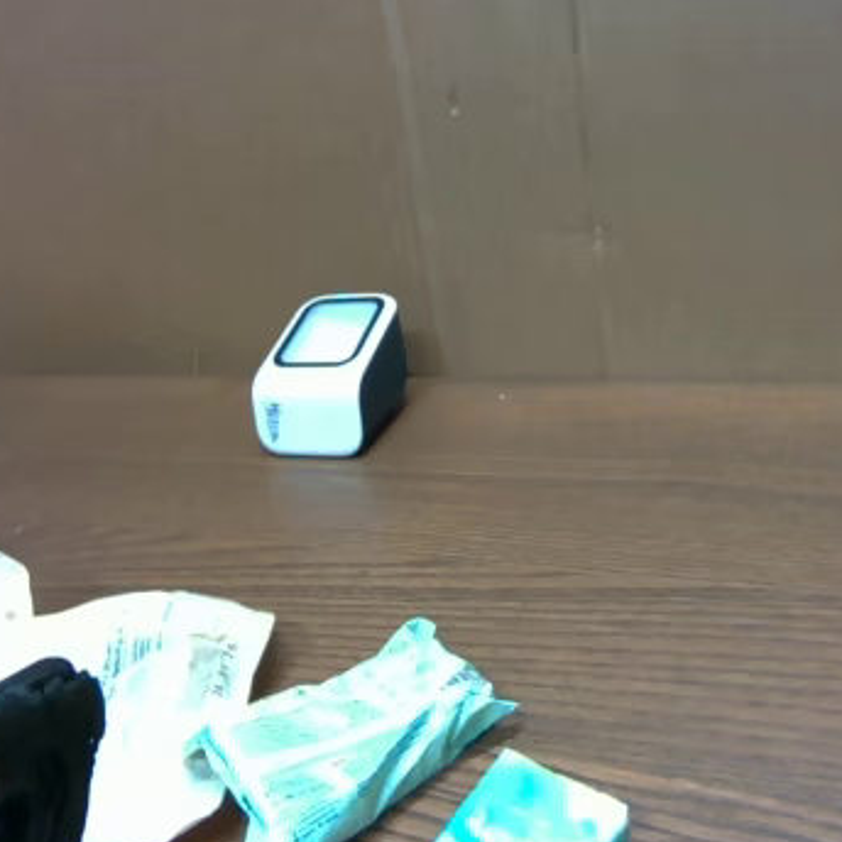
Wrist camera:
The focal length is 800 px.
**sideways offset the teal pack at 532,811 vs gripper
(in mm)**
About 8 millimetres to the right.

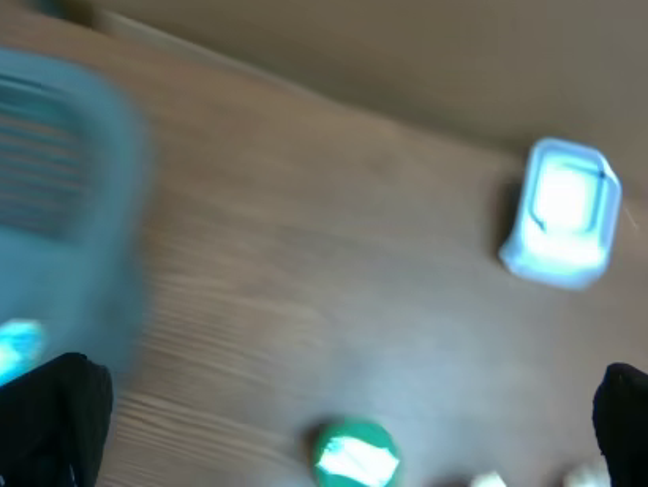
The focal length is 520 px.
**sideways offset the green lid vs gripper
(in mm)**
About 8 millimetres to the right.

